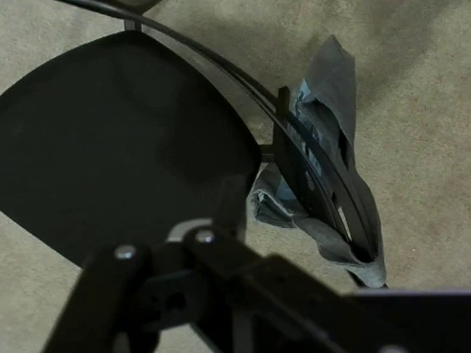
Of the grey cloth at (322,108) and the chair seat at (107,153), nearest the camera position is the grey cloth.
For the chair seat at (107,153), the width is 0.38 m.
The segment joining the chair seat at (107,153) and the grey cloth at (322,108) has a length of 0.38 m.
